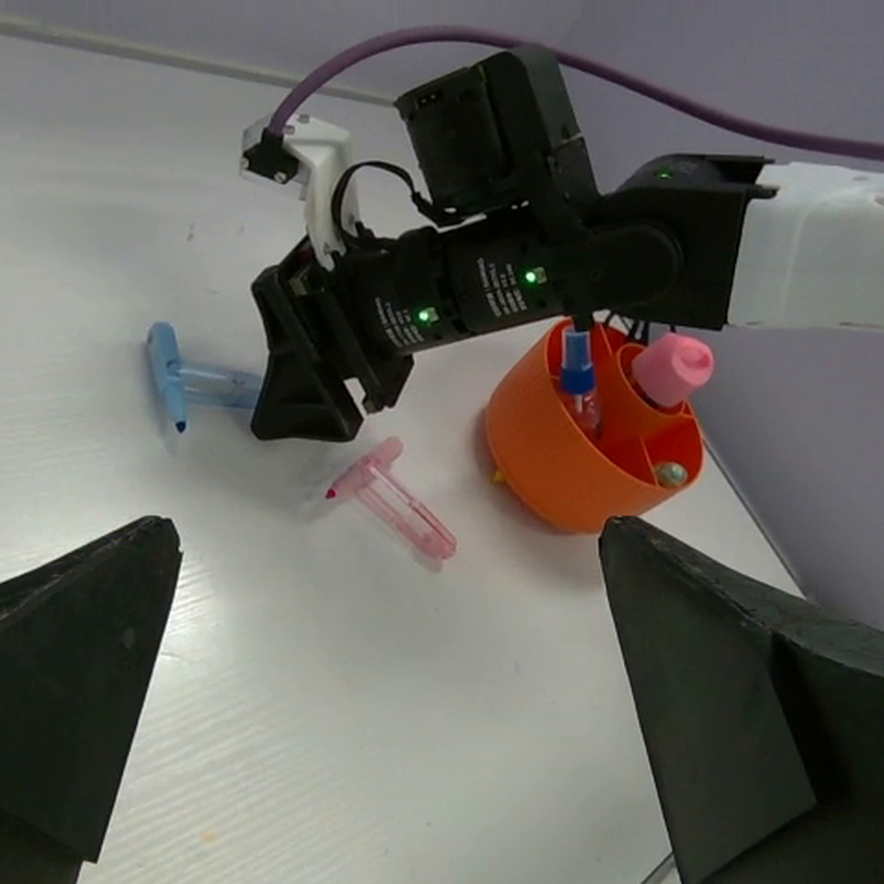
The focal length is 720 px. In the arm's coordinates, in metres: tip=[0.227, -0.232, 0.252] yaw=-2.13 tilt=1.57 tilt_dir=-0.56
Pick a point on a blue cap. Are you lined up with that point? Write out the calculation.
Blue cap: pixel (577, 378)
Going straight down, the gripper lands at: (129, 791)
Gap right in the image ≈ 0.193 m
Gap up in the image ≈ 0.244 m
Image right, in the arm's axes = (cos(yaw), sin(yaw)) = (cos(-2.13), sin(-2.13)) = (-0.531, -0.848)
Image up, in the arm's axes = (-sin(yaw), cos(yaw)) = (0.848, -0.531)
Move = gap right × image right + gap up × image up = 0.193 × (-0.531, -0.848) + 0.244 × (0.848, -0.531) = (0.104, -0.293) m
Goal = tip + move = (0.227, -0.232) + (0.104, -0.293) = (0.331, -0.525) m
Distance to move = √(0.104² + (-0.293)²) = 0.311 m
Lined up (within 0.02 m)? 0.311 ≥ 0.02, so no
